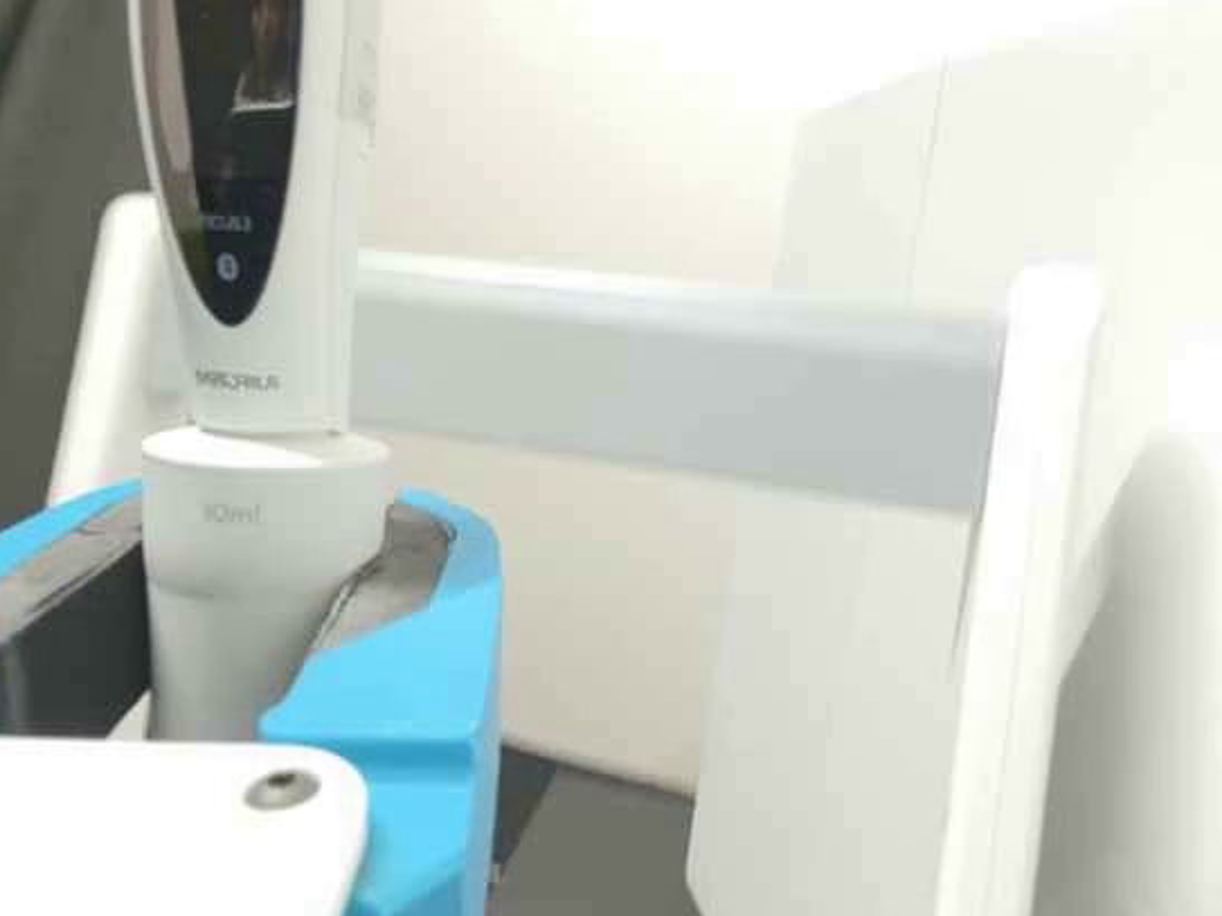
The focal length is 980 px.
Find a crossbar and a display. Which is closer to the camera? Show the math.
Crossbar: at (705, 390), depth ≈ 26.4 cm
Display: at (244, 95), depth ≈ 9.8 cm
Compare the depths: 9.8 < 26.4
Answer: display
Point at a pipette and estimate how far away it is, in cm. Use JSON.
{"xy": [313, 264], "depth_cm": 10.4}
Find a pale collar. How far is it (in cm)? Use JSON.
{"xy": [266, 503], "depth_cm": 10.3}
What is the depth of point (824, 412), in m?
0.26
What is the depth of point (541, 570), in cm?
111.3
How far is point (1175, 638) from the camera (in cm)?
25.4
